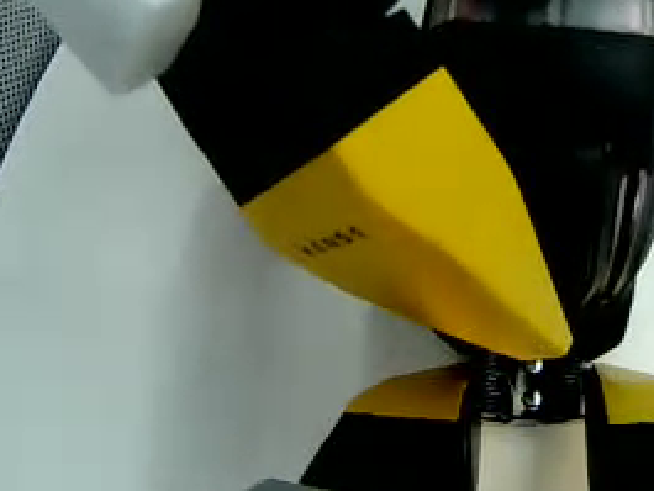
camera distance the spot at pixel column 578, row 435 minus the spot at pixel column 92, row 30: 7.0 cm
camera distance the spot at pixel column 95, row 191 minus the spot at pixel column 521, row 284: 13.1 cm
camera distance the spot at pixel column 75, row 75 minus the spot at pixel column 213, row 371: 7.6 cm
the spot at pixel column 188, row 428 distance to camera: 15.2 cm
